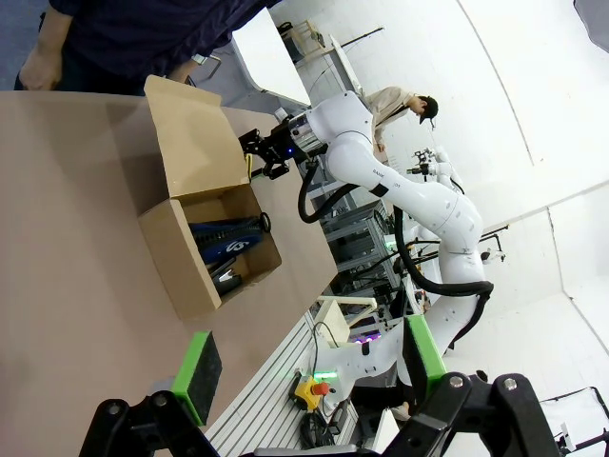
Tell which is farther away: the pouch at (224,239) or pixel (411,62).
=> pixel (411,62)
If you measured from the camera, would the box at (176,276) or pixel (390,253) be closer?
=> box at (176,276)
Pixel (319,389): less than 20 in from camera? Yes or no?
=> no
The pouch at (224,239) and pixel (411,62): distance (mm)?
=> 4078
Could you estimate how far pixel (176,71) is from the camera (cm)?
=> 66.6
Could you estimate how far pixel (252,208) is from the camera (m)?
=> 0.704
